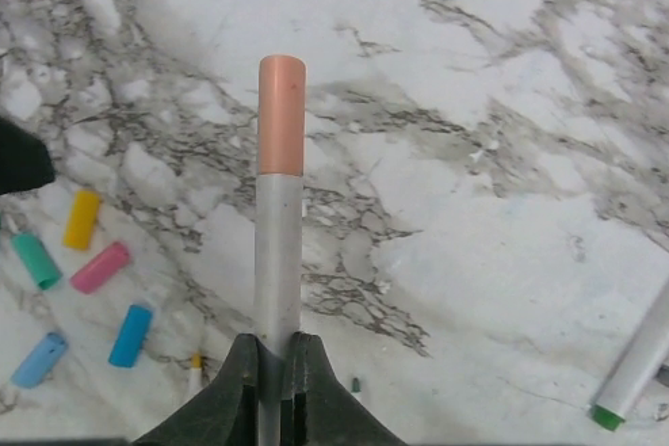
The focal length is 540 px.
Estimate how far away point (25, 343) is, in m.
0.284
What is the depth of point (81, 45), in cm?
29.2
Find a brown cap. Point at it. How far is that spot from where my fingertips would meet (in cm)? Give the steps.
Where the fingertips would meet: at (280, 343), depth ≈ 14.9 cm
Brown cap: at (282, 72), depth ≈ 13.6 cm
Forward = object depth - fingertip depth = 13.6 - 14.9 = -1.3 cm
Right of the fingertips ≈ 0.1 cm
Down from the fingertips ≈ -7.1 cm
Total distance = sqrt(forward^2 + right^2 + down^2) = sqrt((-1.3)^2 + 0.1^2 + (-7.1)^2) = 7.2 cm
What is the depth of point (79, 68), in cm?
29.1
